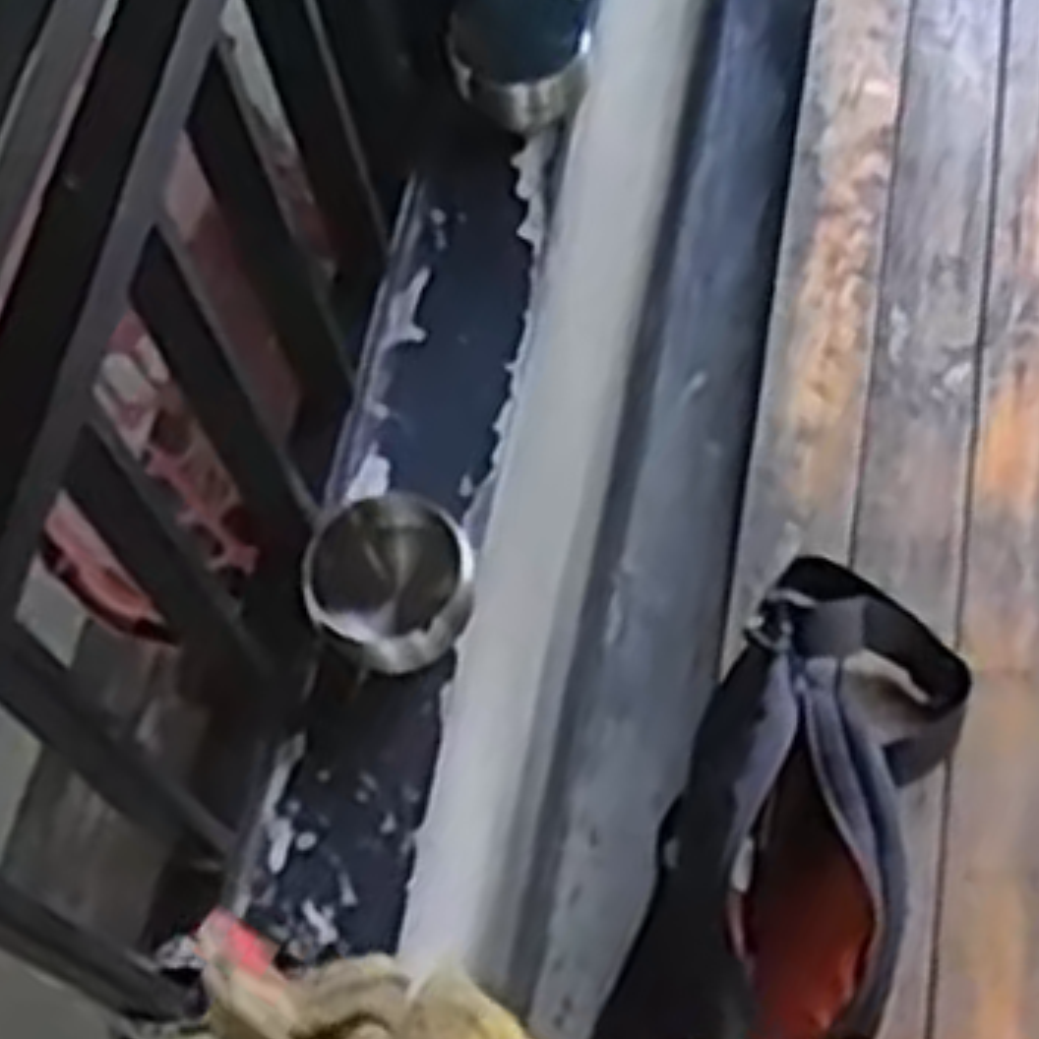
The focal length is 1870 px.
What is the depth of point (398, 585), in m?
1.071
